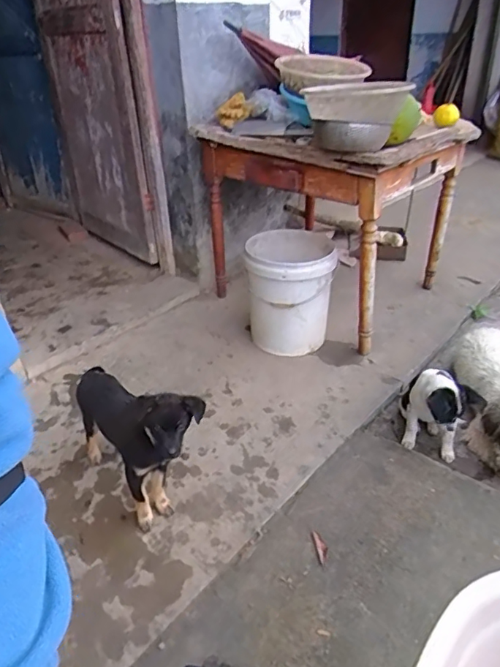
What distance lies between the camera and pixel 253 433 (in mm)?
1518

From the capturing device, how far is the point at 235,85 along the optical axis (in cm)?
199.6

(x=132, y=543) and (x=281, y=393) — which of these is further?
(x=281, y=393)

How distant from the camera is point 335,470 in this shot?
1.382 m

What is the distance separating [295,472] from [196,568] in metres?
0.371

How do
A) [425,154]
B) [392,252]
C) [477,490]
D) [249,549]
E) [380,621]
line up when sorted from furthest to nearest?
[392,252] > [425,154] > [477,490] > [249,549] > [380,621]

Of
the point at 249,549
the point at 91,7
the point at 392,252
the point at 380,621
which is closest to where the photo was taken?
the point at 380,621

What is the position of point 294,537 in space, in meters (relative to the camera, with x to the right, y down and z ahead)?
(0.109, 0.493, 1.227)

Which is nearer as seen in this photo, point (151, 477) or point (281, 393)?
point (151, 477)

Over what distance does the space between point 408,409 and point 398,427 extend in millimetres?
78

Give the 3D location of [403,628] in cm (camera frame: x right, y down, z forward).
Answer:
(30.9, 59.2, 101.7)

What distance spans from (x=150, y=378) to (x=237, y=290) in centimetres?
60.7

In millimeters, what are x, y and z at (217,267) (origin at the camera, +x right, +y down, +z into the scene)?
(-141, -286, 2190)

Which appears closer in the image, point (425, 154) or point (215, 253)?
point (425, 154)

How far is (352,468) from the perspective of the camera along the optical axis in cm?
139.0

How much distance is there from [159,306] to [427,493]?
1.342 meters

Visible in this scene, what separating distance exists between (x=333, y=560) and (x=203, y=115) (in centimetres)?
162.0

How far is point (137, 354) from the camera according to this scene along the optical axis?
192.8cm

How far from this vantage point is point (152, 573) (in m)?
1.158

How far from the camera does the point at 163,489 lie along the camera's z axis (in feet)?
4.218

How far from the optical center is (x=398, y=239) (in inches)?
100.03

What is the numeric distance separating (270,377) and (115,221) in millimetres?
1413

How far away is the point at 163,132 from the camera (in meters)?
2.023
